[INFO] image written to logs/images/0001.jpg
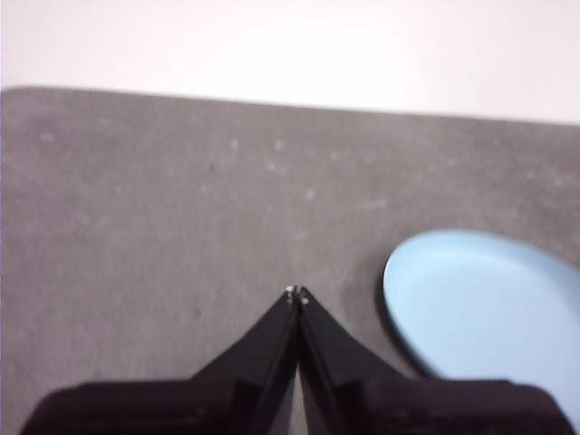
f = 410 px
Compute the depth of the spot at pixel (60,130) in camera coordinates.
55.6 centimetres
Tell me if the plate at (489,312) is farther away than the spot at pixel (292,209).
No
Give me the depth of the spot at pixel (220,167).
52.1 centimetres
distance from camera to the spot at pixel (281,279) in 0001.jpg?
35.3 centimetres
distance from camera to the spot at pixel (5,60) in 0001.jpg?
65.9 centimetres
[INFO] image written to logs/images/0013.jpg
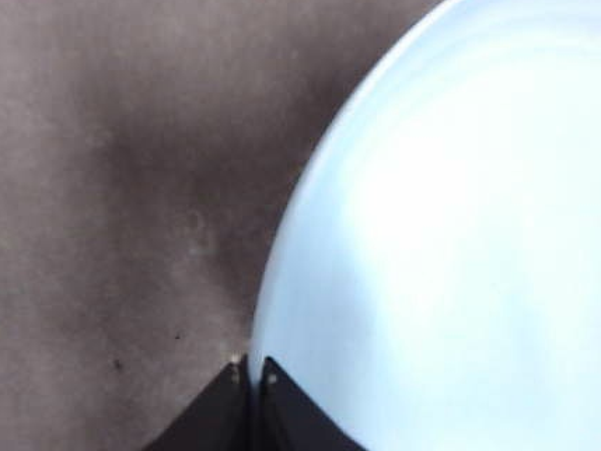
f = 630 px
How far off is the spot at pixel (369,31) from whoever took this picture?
33.7 centimetres
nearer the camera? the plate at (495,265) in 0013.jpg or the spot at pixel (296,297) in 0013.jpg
The spot at pixel (296,297) in 0013.jpg
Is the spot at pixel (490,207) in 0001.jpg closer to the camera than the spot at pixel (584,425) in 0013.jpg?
No
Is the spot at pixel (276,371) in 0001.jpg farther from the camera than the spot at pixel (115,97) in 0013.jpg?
No
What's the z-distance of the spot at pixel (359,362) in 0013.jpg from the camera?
16.0 centimetres
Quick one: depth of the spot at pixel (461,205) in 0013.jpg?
17.2 centimetres
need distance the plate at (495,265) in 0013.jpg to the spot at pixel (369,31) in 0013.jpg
19.6 centimetres
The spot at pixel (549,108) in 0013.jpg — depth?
17.9 centimetres
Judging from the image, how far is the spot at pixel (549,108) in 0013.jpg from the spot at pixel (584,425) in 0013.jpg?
9.1 centimetres
